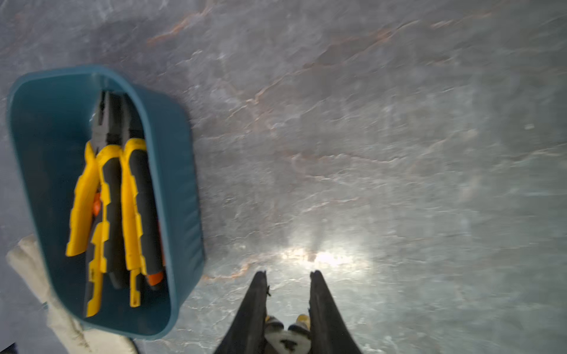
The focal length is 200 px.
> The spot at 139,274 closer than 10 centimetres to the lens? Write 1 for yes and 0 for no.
0
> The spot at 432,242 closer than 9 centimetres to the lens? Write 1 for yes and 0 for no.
0
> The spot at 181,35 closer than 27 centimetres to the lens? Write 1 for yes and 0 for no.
1
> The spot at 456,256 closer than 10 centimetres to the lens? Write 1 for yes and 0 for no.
0
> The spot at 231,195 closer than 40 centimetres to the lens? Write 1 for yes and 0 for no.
1
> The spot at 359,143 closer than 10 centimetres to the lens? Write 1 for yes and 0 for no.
0
